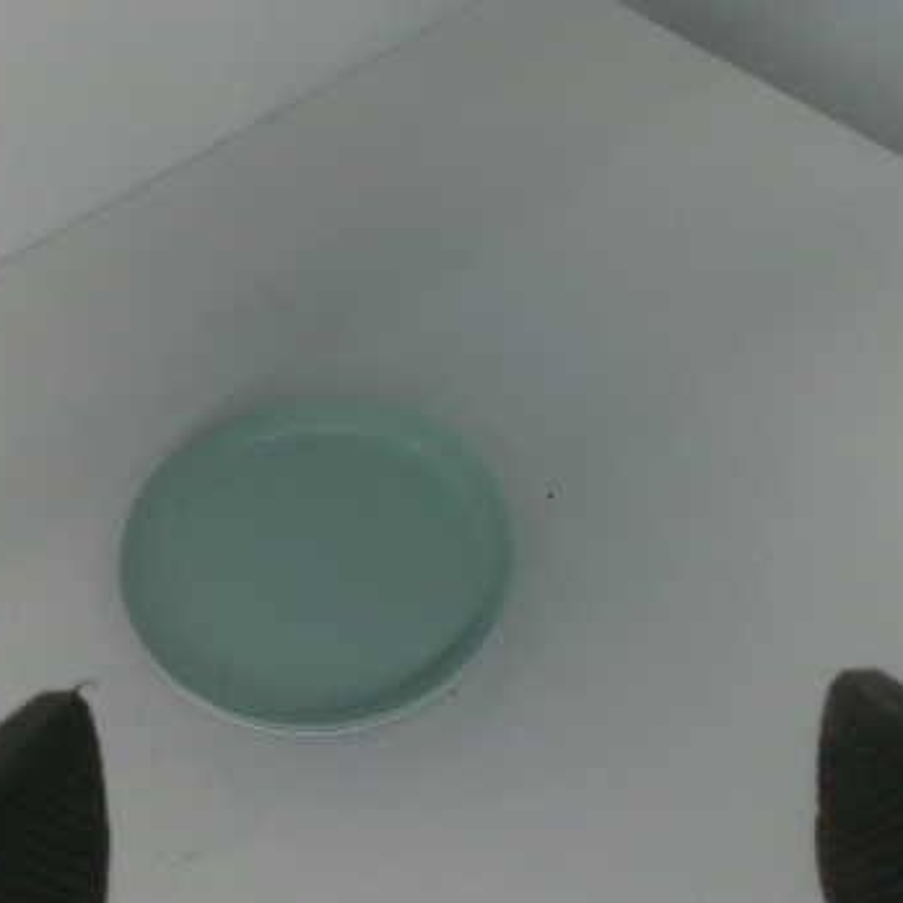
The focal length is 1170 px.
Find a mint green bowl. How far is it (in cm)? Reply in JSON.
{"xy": [320, 541], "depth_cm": 57.9}
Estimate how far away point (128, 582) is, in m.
0.55
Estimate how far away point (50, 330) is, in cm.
66.6
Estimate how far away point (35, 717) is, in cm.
10.8
